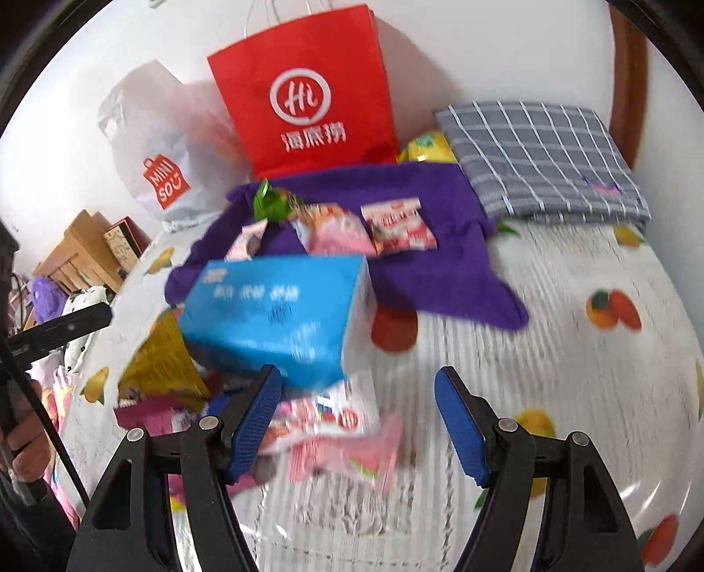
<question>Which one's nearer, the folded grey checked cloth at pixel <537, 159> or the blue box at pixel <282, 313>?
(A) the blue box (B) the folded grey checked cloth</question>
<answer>A</answer>
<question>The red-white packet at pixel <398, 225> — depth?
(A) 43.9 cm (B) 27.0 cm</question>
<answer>B</answer>
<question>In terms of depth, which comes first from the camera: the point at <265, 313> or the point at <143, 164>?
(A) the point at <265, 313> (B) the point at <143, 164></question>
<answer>A</answer>
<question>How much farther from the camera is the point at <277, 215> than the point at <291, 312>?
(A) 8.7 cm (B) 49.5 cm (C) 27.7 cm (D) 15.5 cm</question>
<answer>D</answer>
